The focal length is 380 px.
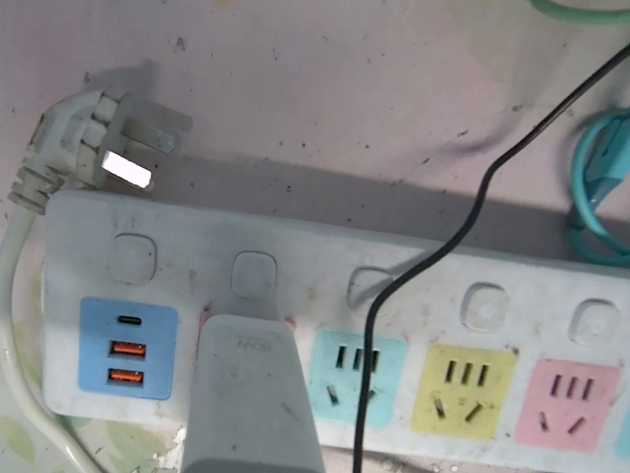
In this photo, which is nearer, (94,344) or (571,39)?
(94,344)

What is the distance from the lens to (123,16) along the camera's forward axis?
0.143 metres

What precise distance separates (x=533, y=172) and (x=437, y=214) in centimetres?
4.2

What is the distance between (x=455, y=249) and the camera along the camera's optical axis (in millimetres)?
146

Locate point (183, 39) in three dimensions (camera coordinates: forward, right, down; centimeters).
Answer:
(14.8, -5.1, -6.9)

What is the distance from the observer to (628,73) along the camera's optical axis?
18.4cm

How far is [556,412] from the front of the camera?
0.159 m

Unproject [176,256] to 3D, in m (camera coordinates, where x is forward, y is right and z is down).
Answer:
(0.125, -0.048, 0.007)

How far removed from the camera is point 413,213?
0.565ft

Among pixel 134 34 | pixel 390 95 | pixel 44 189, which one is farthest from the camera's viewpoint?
pixel 390 95

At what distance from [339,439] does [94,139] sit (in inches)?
5.21

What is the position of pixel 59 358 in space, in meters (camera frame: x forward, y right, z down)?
(0.119, -0.091, 0.040)

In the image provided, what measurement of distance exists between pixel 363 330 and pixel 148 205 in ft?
0.282

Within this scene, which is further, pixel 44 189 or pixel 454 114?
pixel 454 114

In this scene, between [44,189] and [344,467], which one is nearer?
[44,189]

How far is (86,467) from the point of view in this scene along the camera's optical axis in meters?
0.149

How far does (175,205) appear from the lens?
0.414 ft

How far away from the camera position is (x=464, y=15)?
0.555 ft

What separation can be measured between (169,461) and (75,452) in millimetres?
43

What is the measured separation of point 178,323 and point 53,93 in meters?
0.097

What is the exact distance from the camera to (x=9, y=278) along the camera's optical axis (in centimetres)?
13.5

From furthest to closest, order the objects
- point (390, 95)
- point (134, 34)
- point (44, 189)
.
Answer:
point (390, 95) → point (134, 34) → point (44, 189)

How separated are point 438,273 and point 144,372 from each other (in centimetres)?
11.0
